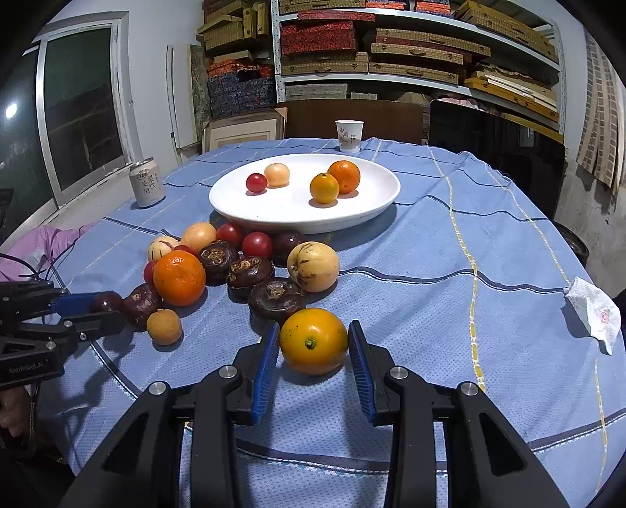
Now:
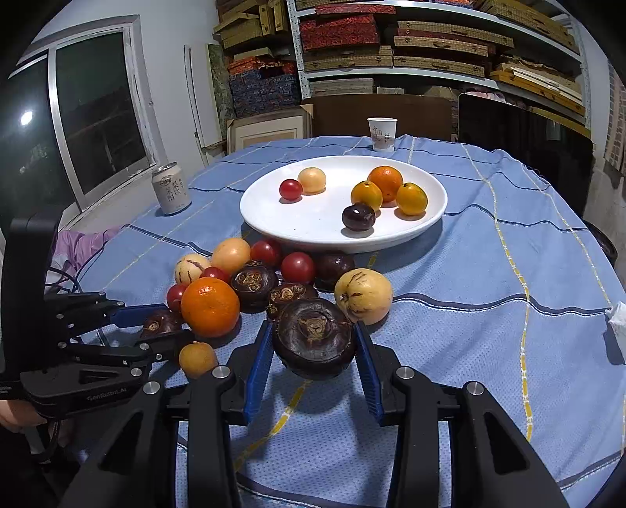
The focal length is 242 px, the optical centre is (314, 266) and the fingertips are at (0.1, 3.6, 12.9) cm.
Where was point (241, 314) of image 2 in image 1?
[206, 287]
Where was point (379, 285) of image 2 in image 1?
[324, 253]
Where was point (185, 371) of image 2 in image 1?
[152, 337]
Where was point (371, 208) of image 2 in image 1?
[327, 197]
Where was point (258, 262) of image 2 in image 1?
[222, 241]
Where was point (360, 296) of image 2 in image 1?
[307, 263]
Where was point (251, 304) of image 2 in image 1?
[214, 276]
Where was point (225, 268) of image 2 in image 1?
[193, 246]
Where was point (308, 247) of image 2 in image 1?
[266, 227]
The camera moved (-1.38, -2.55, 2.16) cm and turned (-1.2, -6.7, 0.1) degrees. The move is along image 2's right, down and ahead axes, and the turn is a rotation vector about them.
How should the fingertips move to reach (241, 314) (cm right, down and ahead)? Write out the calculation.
In image 1: (206, 287)
Lens distortion: small
With the camera's turn undone = (206, 287) rotated by (1.2, 6.7, -0.1) degrees = (239, 281)
Disparity in y = 281 - 314 = -33 px
Pixels from centre = 281 - 266 = 15 px
Depth = (focal length · move down - pixels from centre · move ahead) / disparity = (242 · (-2.55) - 15 · 2.16) / (-33) = (-617.1 - 32.4) / (-33) = -649.5 / (-33) = 19.7 cm
Right of the camera ≈ -6.3 cm
Down from the camera ≈ 4.1 cm
Offset = (right, down, depth) - fingertips = (-6.3, 4.1, 19.7) - (0.1, 3.6, 12.9) = (-6.4, 0.5, 6.8) cm
Between the fingers? no
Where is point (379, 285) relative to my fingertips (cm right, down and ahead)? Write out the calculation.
In image 1: (324, 253)
Lens distortion: small
With the camera's turn undone = (324, 253) rotated by (1.2, 6.7, -0.1) degrees = (353, 248)
Disparity in y = 248 - 285 = -37 px
Pixels from centre = 248 - 266 = -18 px
Depth = (focal length · move down - pixels from centre · move ahead) / disparity = (242 · (-2.55) - (-18) · 2.16) / (-37) = (-617.1 - (-38.88)) / (-37) = -578.22 / (-37) = 15.6 cm
Right of the camera = (x - centre x) · depth / focal length = (379 - 314) · 15.6 / 242 = 4.2 cm
Down from the camera = (y - centre y) · depth / focal length = (285 - 266) · 15.6 / 242 = 1.2 cm
Offset = (right, down, depth) - fingertips = (4.2, 1.2, 15.6) - (0.1, 3.6, 12.9) = (4.1, -2.4, 2.7) cm
Between the fingers? no
